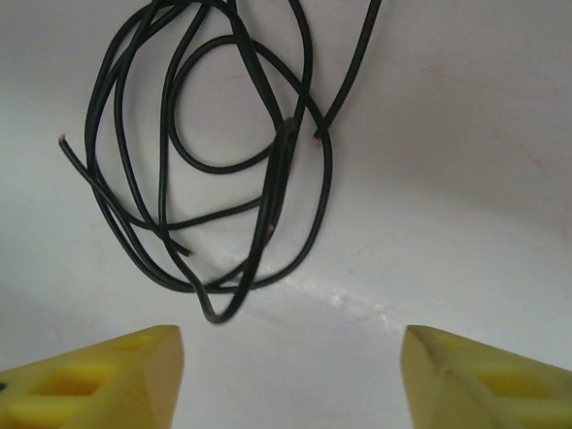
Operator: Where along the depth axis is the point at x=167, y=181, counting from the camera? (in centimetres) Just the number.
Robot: 16.7
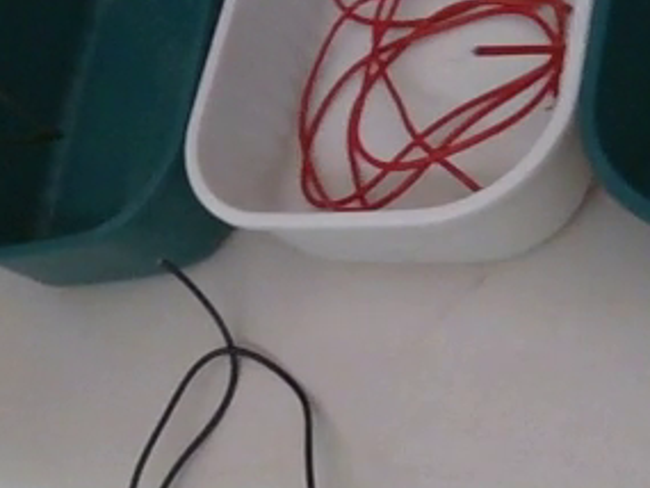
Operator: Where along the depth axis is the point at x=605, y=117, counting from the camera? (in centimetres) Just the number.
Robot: 28.6
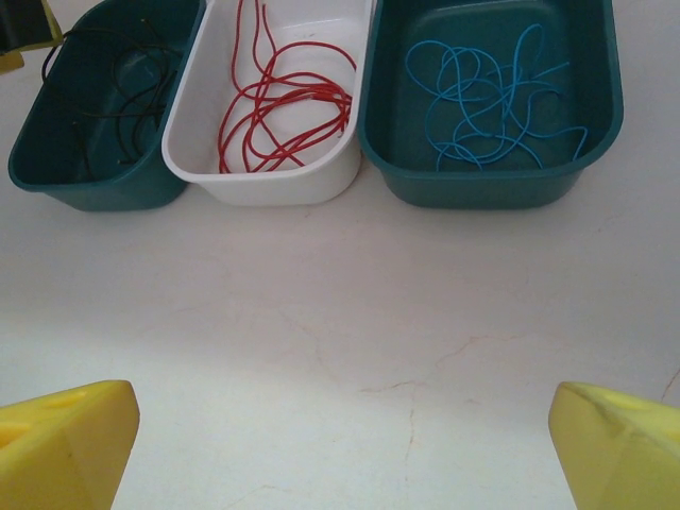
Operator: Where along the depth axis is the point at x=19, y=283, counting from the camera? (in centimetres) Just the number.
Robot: 40.3
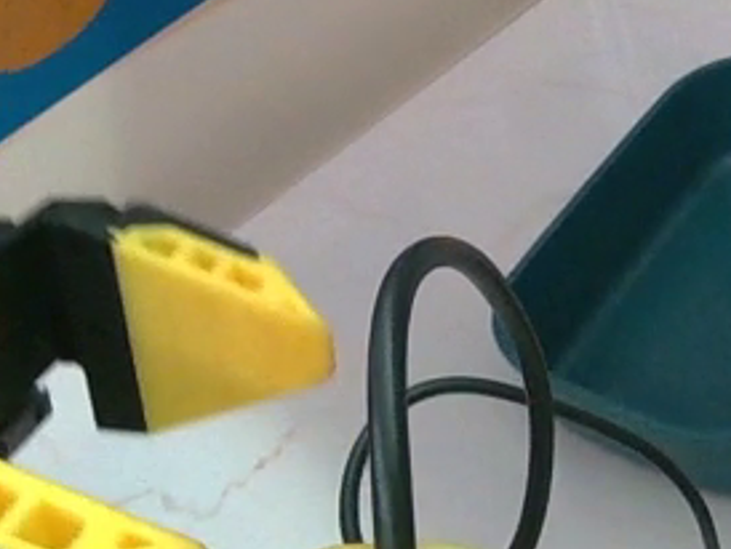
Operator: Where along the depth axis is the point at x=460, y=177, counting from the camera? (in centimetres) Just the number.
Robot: 69.9
